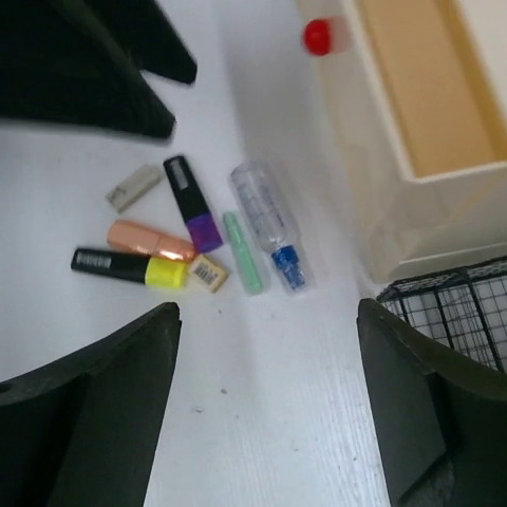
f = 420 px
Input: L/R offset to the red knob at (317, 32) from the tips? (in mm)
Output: 24 mm right
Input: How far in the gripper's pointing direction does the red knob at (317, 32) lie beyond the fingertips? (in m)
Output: 0.153 m
